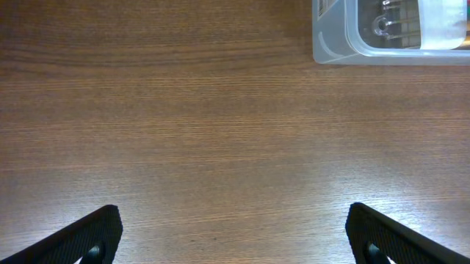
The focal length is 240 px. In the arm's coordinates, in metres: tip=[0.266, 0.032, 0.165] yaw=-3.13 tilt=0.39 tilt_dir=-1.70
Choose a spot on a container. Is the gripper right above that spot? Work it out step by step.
Container: pixel (372, 32)
Spot straight below the gripper: (225, 150)
Offset right in the image ≈ 0.166 m
Offset up in the image ≈ 0.138 m
Image right, in the arm's axes = (cos(yaw), sin(yaw)) = (cos(-3.13), sin(-3.13)) = (-1.000, -0.012)
Image up, in the arm's axes = (-sin(yaw), cos(yaw)) = (0.012, -1.000)
Move = offset right × image right + offset up × image up = 0.166 × (-1.000, -0.012) + 0.138 × (0.012, -1.000) = (-0.164, -0.140) m
Goal = tip + move = (0.266, 0.032) + (-0.164, -0.140) = (0.102, -0.108) m
Distance to move = √((-0.164)² + (-0.140)²) = 0.216 m
Lined up (within 0.02 m)? 0.216 ≥ 0.02, so no
